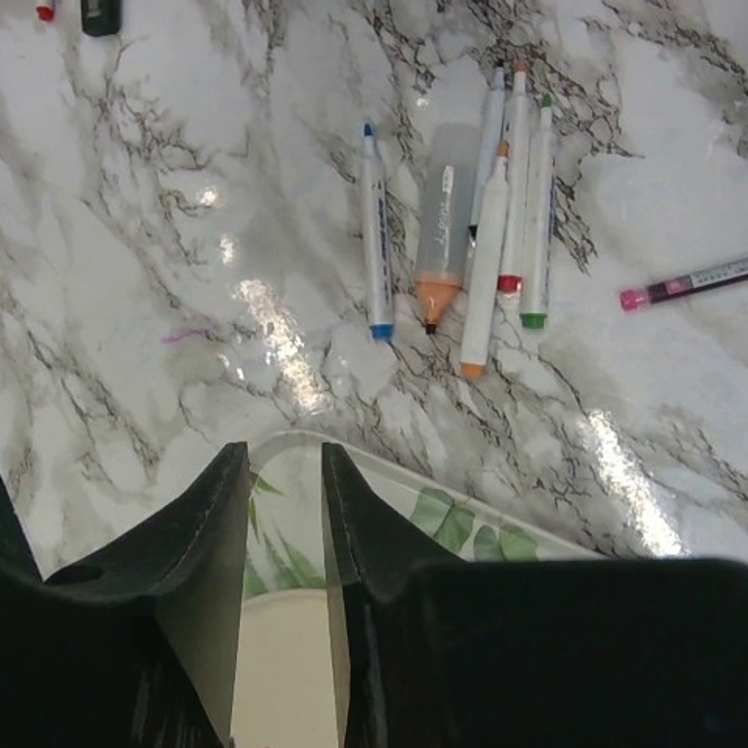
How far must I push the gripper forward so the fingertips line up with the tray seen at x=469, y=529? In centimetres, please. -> about 5.9 centimeters
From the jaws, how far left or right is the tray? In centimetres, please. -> right 8.8 centimeters
